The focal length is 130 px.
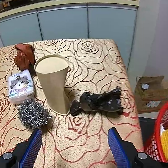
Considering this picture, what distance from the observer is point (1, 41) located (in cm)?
90.5

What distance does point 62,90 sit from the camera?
19.2cm

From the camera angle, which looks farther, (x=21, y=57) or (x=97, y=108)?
(x=21, y=57)

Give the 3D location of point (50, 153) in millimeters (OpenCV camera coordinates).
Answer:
(-50, 104, 172)

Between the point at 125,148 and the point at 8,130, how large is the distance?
20.7cm

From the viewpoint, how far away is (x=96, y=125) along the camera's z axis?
20.7cm

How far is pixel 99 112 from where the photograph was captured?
225mm

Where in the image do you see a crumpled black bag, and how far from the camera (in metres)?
(98,102), 0.201 metres

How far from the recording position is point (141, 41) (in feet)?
2.897

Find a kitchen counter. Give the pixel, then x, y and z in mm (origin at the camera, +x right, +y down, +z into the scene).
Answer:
[54,2], at (-190, -581, 769)

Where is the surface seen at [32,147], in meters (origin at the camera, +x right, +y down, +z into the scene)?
(-0.039, 0.047, 0.083)

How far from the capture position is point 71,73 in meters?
0.306

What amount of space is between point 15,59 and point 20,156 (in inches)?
9.48

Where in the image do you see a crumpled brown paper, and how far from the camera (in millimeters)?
(24, 57), 257 millimeters

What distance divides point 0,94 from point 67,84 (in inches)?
6.50

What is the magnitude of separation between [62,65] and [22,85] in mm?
107

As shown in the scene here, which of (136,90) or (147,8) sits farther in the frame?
(136,90)

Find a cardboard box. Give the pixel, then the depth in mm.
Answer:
(152, 91), 865 mm

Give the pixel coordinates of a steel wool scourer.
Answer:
(33,115)

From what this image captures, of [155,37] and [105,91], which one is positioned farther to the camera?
[155,37]

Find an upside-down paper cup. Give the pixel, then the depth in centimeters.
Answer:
(54, 84), 18.4 centimeters

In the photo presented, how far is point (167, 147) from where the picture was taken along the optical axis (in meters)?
0.213

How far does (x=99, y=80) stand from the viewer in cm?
28.6
